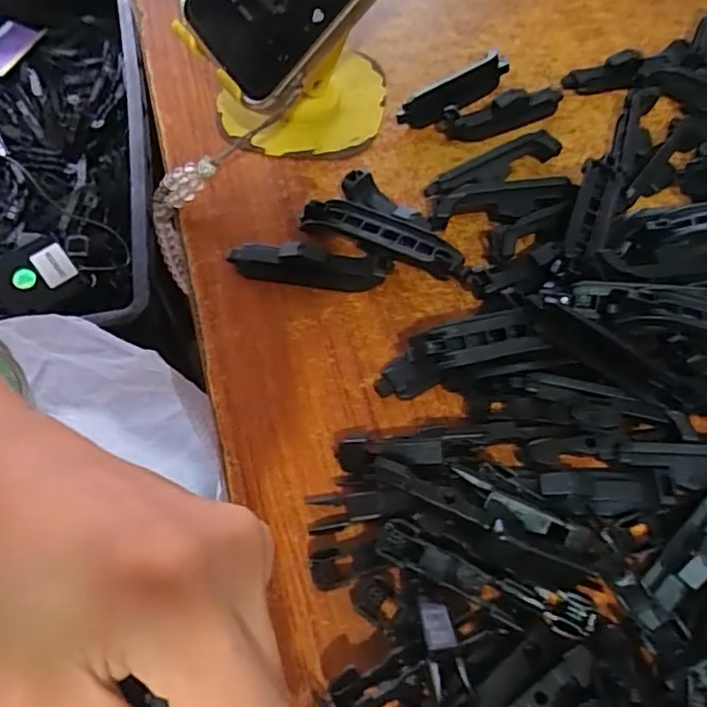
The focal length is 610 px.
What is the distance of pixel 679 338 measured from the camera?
0.244 meters

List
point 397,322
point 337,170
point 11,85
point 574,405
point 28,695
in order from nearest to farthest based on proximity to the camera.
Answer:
point 28,695 < point 574,405 < point 397,322 < point 337,170 < point 11,85

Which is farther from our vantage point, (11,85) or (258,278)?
(11,85)

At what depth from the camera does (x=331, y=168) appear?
321 mm

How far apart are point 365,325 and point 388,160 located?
10.3 centimetres

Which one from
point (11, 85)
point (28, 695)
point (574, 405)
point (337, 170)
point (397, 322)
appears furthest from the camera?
point (11, 85)

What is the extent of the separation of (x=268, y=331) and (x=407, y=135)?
0.467 feet

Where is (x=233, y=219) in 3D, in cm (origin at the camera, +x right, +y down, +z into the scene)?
(-6.0, -6.7, 30.5)

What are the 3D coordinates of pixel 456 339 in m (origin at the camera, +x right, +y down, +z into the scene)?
(0.043, -0.006, 0.250)

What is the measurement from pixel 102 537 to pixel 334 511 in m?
0.120

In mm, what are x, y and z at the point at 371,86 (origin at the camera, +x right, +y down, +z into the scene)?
(10, -153, 348)

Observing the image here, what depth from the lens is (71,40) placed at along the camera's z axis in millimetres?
861

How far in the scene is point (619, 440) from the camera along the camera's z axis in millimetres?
241

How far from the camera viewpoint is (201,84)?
1.153 feet

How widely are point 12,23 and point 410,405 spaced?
3.039 feet

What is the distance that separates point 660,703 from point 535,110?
28.7 centimetres

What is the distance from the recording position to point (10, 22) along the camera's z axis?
2.833 ft

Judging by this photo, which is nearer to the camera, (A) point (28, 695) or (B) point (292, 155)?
(A) point (28, 695)

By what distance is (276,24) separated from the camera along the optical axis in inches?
10.72

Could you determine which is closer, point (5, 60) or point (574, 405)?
point (574, 405)

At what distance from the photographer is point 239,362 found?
0.268 m

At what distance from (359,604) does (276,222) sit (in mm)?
181

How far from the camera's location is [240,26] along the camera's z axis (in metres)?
0.281
